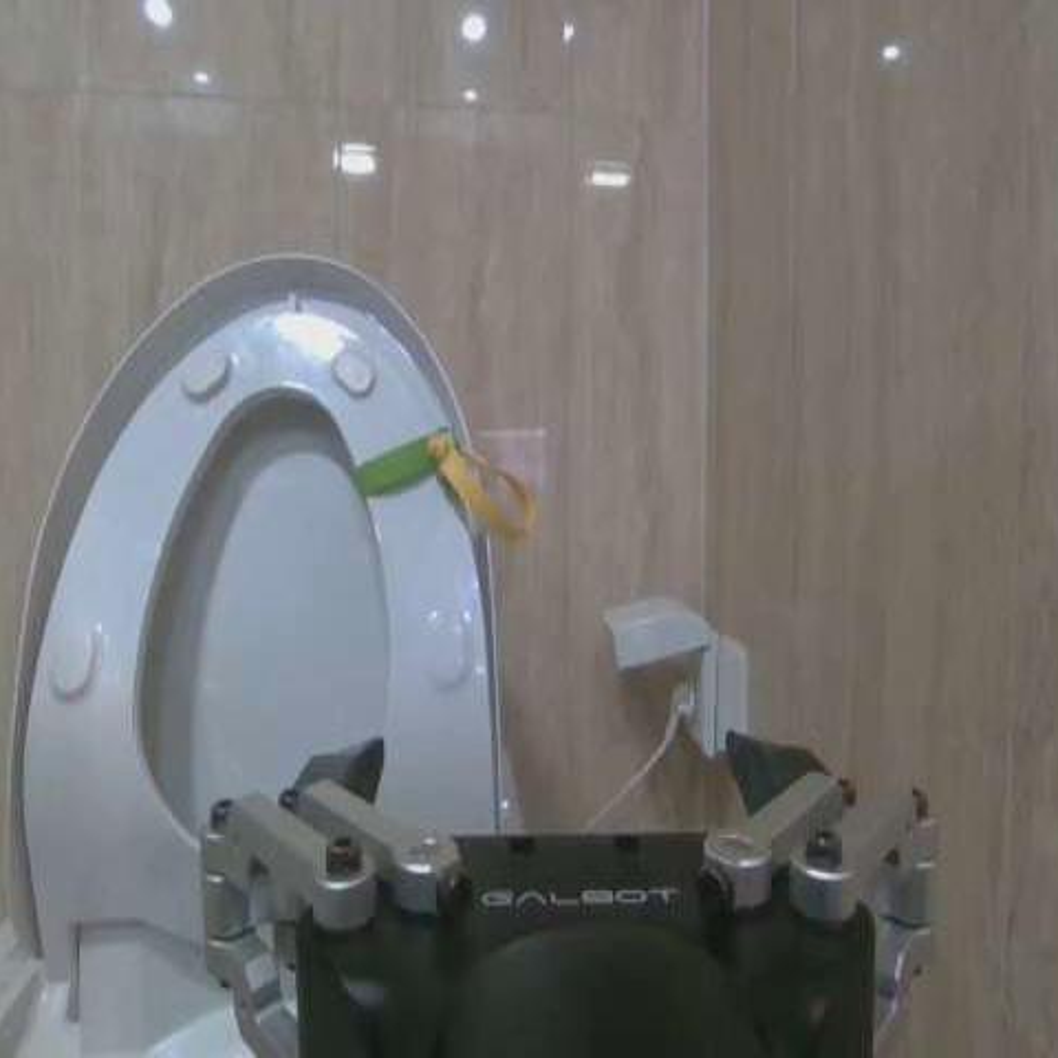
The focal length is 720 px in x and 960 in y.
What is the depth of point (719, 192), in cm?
89.8
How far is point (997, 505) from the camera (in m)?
0.438
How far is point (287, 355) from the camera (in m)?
0.628
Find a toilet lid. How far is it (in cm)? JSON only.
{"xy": [239, 618], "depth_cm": 63.3}
